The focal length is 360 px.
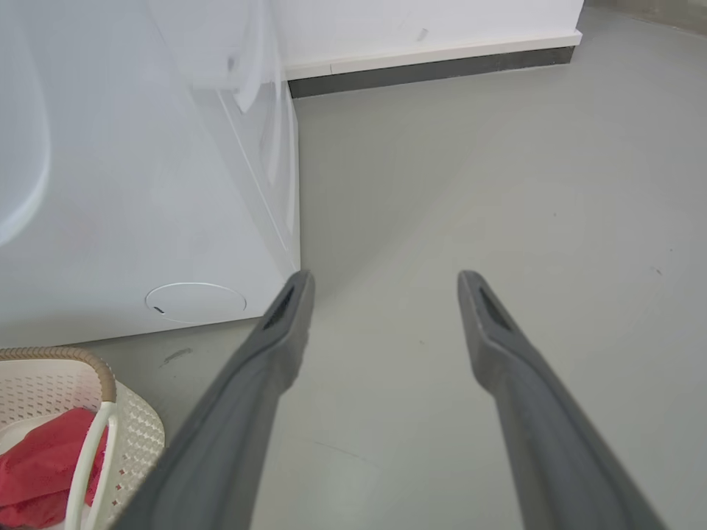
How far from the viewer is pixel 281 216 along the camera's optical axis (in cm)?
48.9

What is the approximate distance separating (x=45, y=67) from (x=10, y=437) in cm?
50.7

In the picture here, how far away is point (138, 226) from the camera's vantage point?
34.5cm

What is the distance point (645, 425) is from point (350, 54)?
0.868m

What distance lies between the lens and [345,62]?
0.828 metres

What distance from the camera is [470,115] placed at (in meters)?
0.780

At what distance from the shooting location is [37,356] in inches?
15.12

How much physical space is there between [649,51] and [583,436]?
122.6 centimetres

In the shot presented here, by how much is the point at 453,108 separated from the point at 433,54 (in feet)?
0.450

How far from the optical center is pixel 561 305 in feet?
1.660

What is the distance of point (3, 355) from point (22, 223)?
0.511 feet

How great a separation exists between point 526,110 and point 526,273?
0.439 metres

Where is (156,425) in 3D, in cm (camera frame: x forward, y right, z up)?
(43.6, -22.9, -18.6)

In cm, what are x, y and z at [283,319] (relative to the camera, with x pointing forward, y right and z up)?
(9.3, -1.7, -1.3)

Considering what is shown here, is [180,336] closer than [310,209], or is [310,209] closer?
[180,336]

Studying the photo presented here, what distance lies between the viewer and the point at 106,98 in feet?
0.796

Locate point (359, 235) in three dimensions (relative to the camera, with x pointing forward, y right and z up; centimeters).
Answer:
(62.5, 1.1, 5.1)

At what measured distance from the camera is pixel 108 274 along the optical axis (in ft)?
1.310

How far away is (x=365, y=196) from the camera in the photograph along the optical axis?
679 mm

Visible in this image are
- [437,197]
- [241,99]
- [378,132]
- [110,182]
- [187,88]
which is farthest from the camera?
[378,132]

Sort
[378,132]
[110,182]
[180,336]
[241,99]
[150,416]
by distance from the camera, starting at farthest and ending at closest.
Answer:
[378,132] → [180,336] → [150,416] → [241,99] → [110,182]

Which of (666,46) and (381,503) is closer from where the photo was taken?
(381,503)

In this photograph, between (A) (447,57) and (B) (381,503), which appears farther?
(A) (447,57)
